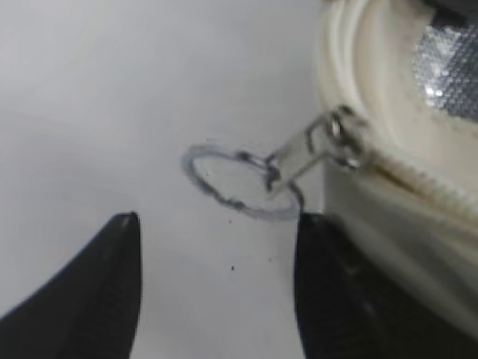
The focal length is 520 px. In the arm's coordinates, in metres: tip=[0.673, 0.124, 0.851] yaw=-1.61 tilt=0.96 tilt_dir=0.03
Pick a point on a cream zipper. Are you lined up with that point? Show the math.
Cream zipper: at (459, 201)
Going straight down, the gripper lands at: (238, 334)
Offset right in the picture ≈ 0.037 m
Offset up in the picture ≈ -0.009 m, after correcting for the viewing angle (in raw pixels, the point is above the landing spot)
Picture right, in the arm's axes = (cos(yaw), sin(yaw)) = (cos(-1.61), sin(-1.61)) = (-0.039, -0.999)
Picture up, in the arm's axes = (-sin(yaw), cos(yaw)) = (0.999, -0.039)
Move = offset right × picture right + offset up × picture up = 0.037 × (-0.039, -0.999) + (-0.009) × (0.999, -0.039) = (-0.010, -0.037) m
New position = tip + move = (0.673, 0.124) + (-0.010, -0.037) = (0.663, 0.087) m
Length of the move = √((-0.010)² + (-0.037)²) = 0.038 m
Lined up (within 0.02 m)? 0.038 ≥ 0.02, so no
